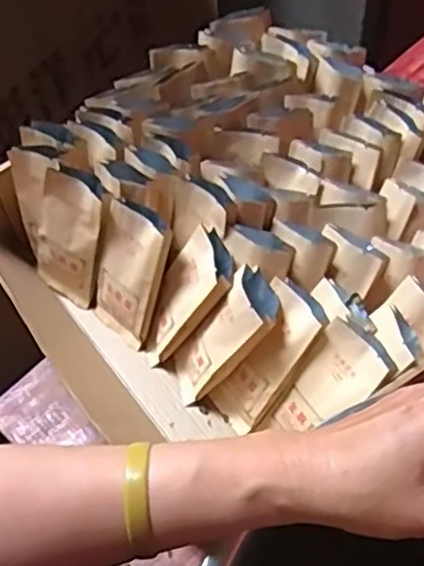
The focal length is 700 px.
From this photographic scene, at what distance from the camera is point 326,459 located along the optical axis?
33.3cm

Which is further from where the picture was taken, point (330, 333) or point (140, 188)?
point (140, 188)

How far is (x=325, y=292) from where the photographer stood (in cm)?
47.1

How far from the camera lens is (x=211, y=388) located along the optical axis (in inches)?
19.64

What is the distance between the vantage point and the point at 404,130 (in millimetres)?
514

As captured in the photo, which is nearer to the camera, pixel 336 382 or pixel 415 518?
pixel 415 518

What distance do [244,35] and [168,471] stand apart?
0.373 metres

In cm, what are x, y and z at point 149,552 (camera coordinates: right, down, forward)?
(-3.3, 14.2, 35.3)

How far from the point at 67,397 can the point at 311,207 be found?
22.6 cm

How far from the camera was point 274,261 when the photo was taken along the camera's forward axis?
471mm

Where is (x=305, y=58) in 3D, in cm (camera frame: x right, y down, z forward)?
(7.2, -16.9, 56.9)

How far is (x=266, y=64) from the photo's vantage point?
56.8 centimetres

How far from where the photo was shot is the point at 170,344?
511 mm

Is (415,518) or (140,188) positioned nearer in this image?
(415,518)

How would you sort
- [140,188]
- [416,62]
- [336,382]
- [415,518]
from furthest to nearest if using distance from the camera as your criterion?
[416,62] → [140,188] → [336,382] → [415,518]

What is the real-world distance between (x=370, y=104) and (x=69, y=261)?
0.829 feet

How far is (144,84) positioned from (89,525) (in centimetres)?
35.1

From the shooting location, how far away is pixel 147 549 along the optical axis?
35.2 cm

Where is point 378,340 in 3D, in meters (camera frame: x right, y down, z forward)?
(0.106, 0.038, 0.445)

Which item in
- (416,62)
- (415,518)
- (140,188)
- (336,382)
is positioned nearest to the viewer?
(415,518)

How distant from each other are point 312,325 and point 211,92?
0.218 metres

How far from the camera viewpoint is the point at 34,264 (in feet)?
1.936

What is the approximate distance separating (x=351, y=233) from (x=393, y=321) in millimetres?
73
